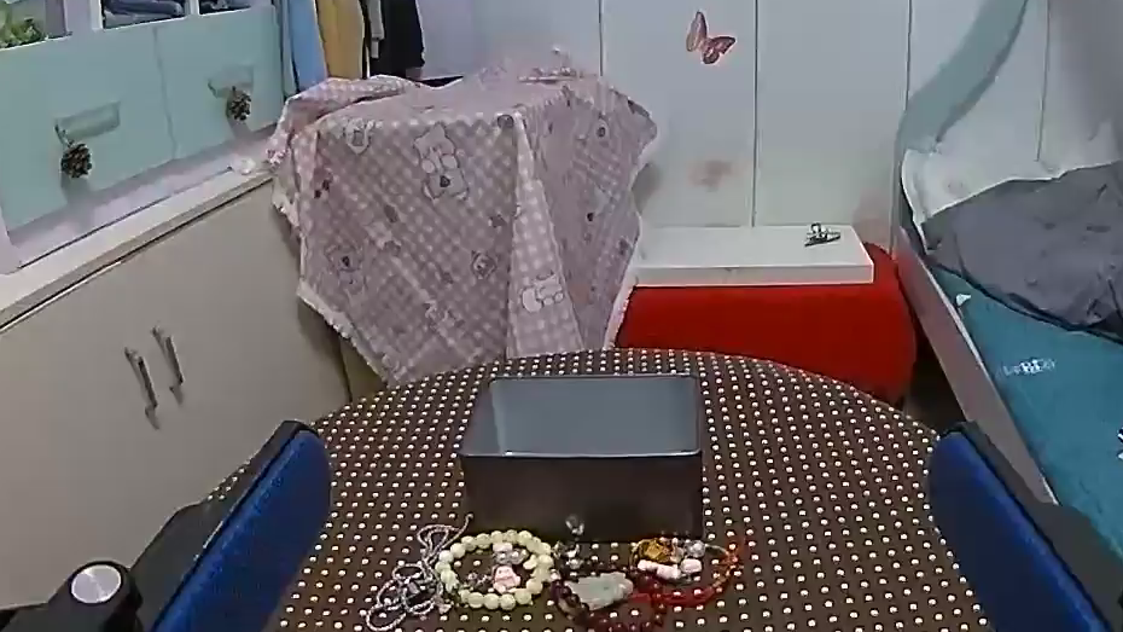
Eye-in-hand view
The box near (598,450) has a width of 13.7 cm.
